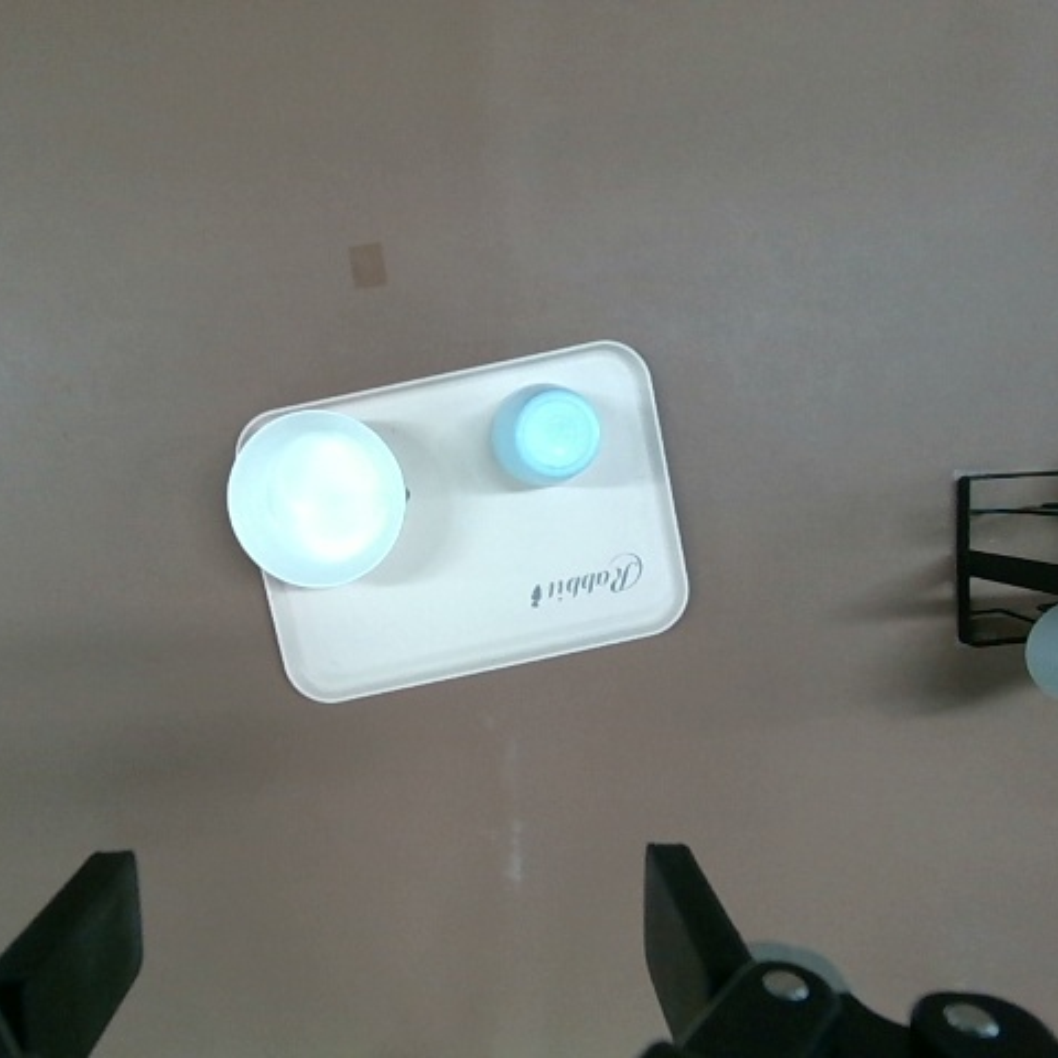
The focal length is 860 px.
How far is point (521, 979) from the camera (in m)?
0.670
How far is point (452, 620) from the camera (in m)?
0.639
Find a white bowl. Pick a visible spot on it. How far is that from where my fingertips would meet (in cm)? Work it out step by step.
Where the fingertips would meet: pixel (396, 861), depth ≈ 16.4 cm
White bowl: pixel (318, 479), depth ≈ 60.8 cm
Forward = object depth − fingertip depth = 60.8 − 16.4 = 44.4 cm
Right of the fingertips ≈ -8.3 cm
Down from the fingertips ≈ -10.4 cm
Total distance = √(forward² + right² + down²) = √(44.4² + (-8.3)² + (-10.4)²) = 46.4 cm
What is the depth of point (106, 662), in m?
0.639
